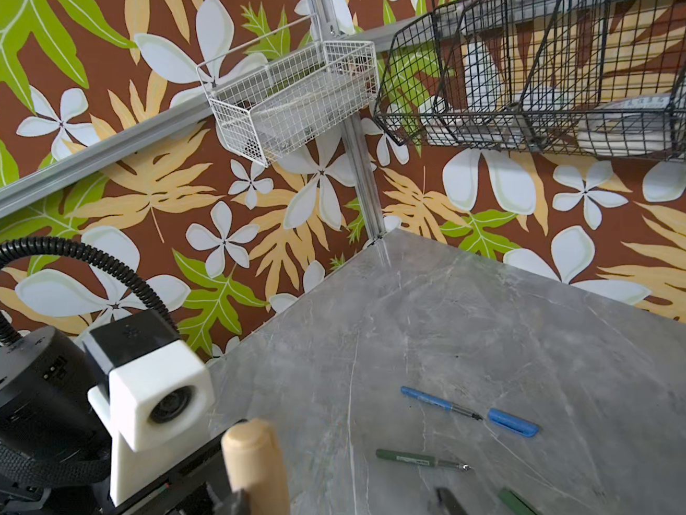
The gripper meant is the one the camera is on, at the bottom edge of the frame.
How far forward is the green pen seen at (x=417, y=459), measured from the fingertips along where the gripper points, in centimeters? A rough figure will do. The green pen seen at (x=417, y=459): 27 cm.
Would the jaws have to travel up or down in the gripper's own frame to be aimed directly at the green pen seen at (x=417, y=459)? In the gripper's own frame, the vertical direction toward the green pen seen at (x=417, y=459) is down.
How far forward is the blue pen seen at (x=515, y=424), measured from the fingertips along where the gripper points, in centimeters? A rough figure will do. The blue pen seen at (x=515, y=424): 28 cm.
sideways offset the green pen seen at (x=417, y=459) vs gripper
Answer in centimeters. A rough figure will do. 11 cm to the right, approximately.
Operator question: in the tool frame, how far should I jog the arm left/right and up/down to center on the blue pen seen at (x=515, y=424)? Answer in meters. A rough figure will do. In the gripper's frame, pointing the fingers straight at the blue pen seen at (x=515, y=424) calls for a shift of 0.23 m to the right and 0.24 m down.
